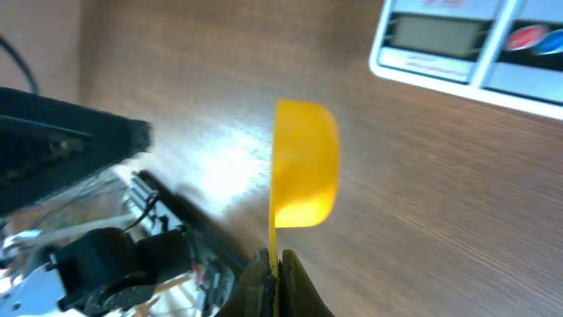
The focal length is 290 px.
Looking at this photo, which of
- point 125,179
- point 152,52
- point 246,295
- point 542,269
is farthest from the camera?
point 125,179

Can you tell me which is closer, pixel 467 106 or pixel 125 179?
pixel 467 106

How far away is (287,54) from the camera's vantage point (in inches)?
11.62

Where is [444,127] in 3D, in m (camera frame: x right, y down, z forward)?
(0.123, -0.023, 0.210)

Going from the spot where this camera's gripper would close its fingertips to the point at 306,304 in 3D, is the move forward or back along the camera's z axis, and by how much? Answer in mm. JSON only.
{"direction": "back", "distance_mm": 35}

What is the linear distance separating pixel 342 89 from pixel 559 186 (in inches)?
6.44

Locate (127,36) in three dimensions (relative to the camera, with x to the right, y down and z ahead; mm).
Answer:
(-278, -222, 519)

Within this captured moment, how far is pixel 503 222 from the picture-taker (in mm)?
193

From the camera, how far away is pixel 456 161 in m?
0.208

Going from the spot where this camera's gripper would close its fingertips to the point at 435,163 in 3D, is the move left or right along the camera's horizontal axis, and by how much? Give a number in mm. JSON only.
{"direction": "right", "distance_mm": 120}

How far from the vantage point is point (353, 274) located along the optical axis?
27.1 centimetres

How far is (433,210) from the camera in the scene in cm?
22.1

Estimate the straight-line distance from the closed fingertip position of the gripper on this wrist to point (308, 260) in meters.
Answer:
0.223

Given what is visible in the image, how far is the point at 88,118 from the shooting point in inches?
4.49

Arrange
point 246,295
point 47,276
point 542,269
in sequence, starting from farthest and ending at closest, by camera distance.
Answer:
point 47,276
point 542,269
point 246,295

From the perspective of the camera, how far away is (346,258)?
0.274 meters

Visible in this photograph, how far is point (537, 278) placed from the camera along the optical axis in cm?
18.5

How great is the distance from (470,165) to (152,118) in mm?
460

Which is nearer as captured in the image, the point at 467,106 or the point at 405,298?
the point at 467,106

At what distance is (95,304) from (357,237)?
0.876ft

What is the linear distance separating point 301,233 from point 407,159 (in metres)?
0.136

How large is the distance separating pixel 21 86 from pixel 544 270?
0.906 meters

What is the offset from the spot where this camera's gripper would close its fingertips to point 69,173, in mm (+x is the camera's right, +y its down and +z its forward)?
(-83, -29, 17)

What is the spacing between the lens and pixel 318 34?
0.270 metres

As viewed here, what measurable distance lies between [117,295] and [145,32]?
0.401 metres

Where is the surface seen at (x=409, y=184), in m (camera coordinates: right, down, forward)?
(0.105, 0.021, 0.230)

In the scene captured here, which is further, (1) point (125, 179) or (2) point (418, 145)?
(1) point (125, 179)
